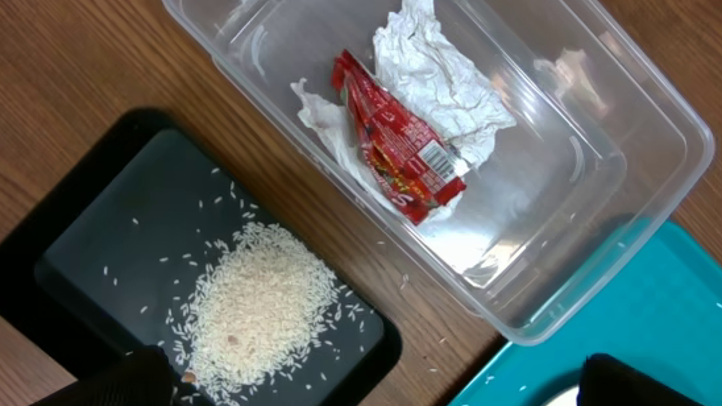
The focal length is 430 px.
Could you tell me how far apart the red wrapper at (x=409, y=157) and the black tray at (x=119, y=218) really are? 24 centimeters
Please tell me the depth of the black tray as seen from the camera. 34 centimeters
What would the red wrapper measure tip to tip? 13 centimeters
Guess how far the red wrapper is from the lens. 32 centimeters
